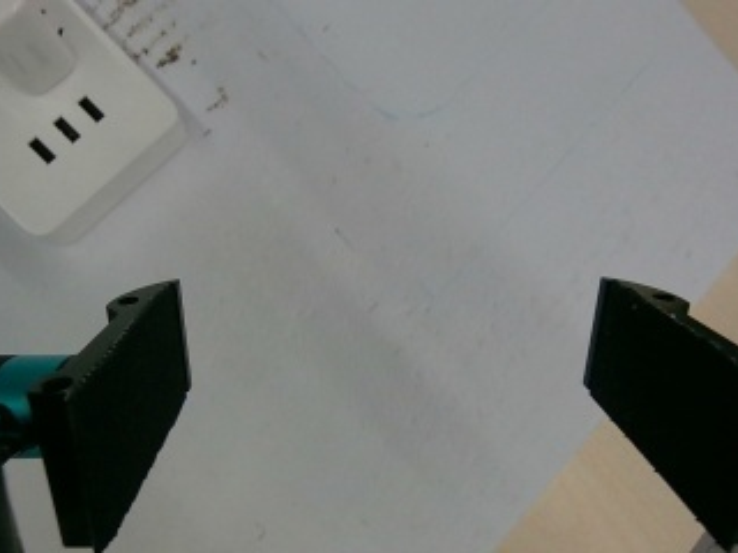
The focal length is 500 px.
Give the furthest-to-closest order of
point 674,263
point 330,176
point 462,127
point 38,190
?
point 674,263, point 462,127, point 330,176, point 38,190

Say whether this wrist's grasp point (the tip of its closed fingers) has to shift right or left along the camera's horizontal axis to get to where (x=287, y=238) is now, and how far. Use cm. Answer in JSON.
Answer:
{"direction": "left", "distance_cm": 4.4}

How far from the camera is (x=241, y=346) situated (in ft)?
0.82

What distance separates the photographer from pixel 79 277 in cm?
23.4

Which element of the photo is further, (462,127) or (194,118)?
(462,127)

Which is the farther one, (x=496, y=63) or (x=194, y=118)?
(x=496, y=63)

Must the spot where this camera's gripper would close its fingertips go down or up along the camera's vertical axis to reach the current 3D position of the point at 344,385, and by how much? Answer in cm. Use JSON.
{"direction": "down", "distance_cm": 5.1}

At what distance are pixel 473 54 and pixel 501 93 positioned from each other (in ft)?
0.09

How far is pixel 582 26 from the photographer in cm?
31.2

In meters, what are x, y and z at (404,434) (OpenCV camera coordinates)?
(0.019, 0.084, 0.268)

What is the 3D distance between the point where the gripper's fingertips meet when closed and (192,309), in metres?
0.16

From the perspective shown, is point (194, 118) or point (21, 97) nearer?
point (21, 97)

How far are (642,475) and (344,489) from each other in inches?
7.07

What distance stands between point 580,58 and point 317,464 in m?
0.28

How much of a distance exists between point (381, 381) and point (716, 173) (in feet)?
0.82

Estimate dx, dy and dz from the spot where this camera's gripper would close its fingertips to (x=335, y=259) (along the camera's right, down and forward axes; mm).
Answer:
(-19, -16, 153)

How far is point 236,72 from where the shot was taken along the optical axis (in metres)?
0.26

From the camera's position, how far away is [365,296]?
0.880 ft

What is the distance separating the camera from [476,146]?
290 millimetres

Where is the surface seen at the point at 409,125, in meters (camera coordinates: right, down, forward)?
(0.022, -0.084, 0.281)

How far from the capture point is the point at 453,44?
0.29m

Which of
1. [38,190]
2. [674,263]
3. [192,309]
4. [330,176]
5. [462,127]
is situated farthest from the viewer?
[674,263]

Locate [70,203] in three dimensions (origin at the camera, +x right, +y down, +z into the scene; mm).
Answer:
(-130, -32, 209)

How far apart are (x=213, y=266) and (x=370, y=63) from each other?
0.462 ft

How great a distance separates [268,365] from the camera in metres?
0.25

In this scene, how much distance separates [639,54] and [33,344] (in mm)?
381

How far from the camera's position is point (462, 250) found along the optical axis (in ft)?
0.93
